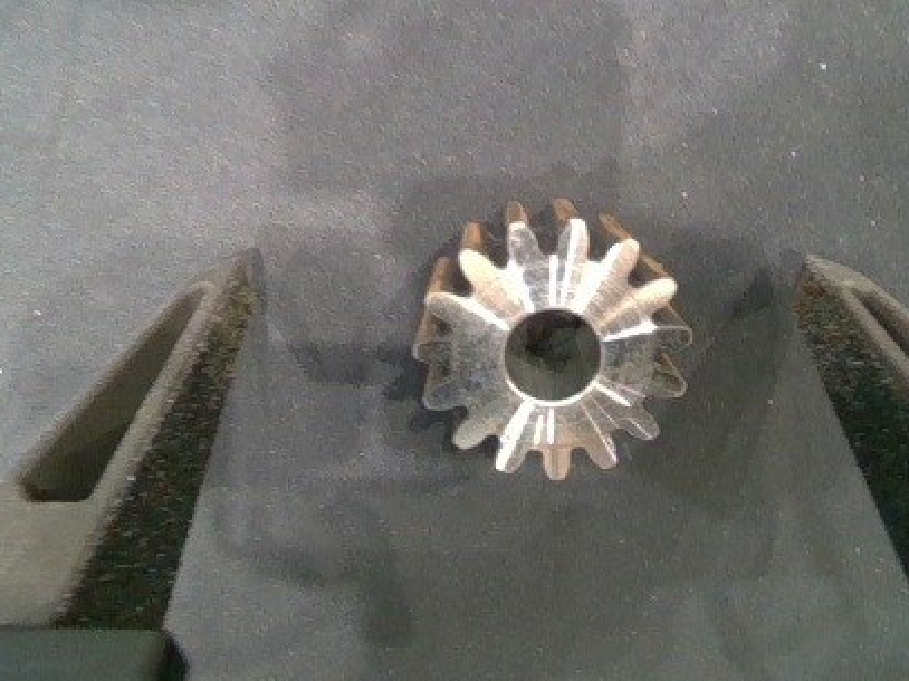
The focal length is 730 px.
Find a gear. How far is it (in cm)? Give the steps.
Location: (546, 347)
Endpoints: (424, 321), (669, 355)
Apparent size = sqrt((669 - 424)^2 + (355 - 321)^2) = 247 px
Physical size: about 3.9 cm
Depth = focal length * physical size / apparent size = 730 * 3.9 / 247 = 11.5 cm
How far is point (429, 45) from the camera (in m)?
0.124
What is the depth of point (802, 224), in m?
0.130
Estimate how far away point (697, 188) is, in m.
0.129
